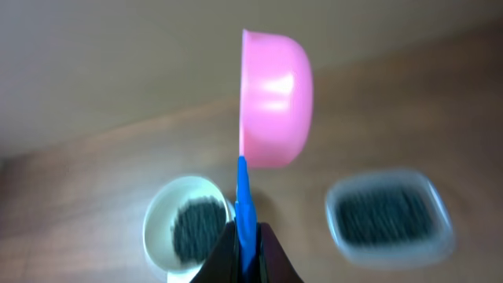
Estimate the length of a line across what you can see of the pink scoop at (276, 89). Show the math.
True span ≈ 7.2 cm
Edge pixels: (274, 166), (278, 35)
Span in the image = √((278 − 274)² + (166 − 35)²) = 131 px
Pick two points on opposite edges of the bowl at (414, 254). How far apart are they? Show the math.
True span ≈ 16.3 cm
Edge pixels: (331, 232), (446, 209)
Span in the image = √((446 − 331)² + (232 − 209)²) = 117 px
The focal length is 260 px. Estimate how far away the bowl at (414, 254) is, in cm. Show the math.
Distance from the camera = focal length × true span / span in the image = 260 × 16.3 / 117 = 36.2 cm
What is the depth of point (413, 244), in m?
0.360
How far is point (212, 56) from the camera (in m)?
0.543
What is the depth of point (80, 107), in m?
0.658
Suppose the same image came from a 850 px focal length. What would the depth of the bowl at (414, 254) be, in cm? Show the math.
Distance from the camera = focal length × true span / span in the image = 850 × 16.3 / 117 = 118.4 cm
